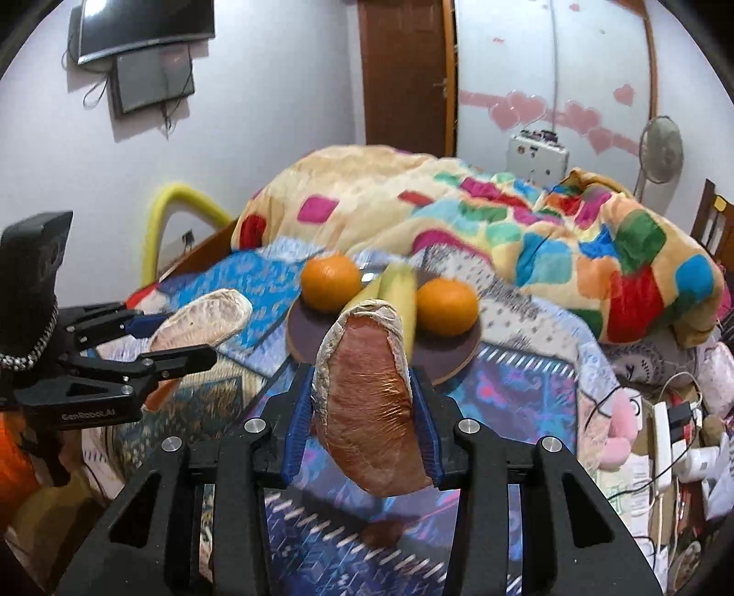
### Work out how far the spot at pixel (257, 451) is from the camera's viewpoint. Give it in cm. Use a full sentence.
The estimated depth of the spot at pixel (257, 451) from the camera is 6.8 cm.

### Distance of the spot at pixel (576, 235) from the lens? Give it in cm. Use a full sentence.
Relative to the camera, the spot at pixel (576, 235) sits at a depth of 57.0 cm.

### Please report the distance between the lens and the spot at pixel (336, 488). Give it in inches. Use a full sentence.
The camera sees the spot at pixel (336, 488) at a depth of 6.6 in.

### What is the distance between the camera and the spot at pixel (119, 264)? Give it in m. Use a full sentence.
The camera sees the spot at pixel (119, 264) at a depth of 0.889 m.

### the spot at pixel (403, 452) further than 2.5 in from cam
Yep.

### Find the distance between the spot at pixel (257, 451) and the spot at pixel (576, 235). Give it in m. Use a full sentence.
The spot at pixel (257, 451) and the spot at pixel (576, 235) sit about 0.815 m from each other.

